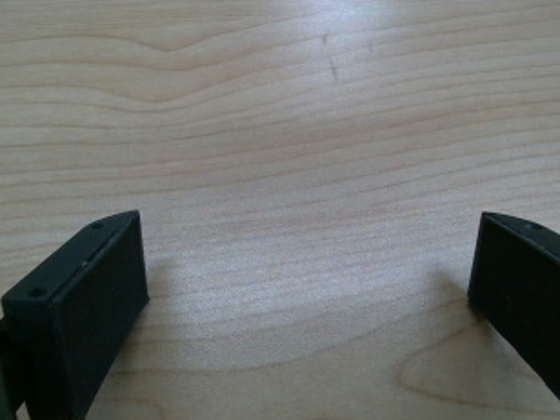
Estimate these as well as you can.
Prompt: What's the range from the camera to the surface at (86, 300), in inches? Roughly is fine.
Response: Approximately 3 in.

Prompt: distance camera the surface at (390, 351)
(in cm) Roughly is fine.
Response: Looks like 10 cm.

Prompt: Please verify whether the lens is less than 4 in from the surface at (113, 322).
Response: yes

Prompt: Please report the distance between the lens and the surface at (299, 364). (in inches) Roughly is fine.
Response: Depth: 4 in.

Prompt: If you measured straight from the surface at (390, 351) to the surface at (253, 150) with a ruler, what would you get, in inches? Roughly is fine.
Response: Straight line: 3 in.

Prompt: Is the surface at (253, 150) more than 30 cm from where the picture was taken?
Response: no

